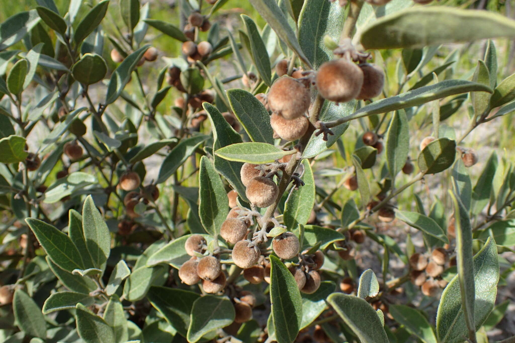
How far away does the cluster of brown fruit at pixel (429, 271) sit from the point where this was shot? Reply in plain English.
I'd estimate 0.286 metres.

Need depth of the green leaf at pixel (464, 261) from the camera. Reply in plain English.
Looks like 0.163 metres.

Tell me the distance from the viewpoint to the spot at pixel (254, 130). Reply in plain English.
Its depth is about 0.198 metres.

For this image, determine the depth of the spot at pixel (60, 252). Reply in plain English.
It's about 0.240 metres away.

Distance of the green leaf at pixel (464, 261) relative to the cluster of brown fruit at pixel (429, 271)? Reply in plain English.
It comes to 0.129 metres.

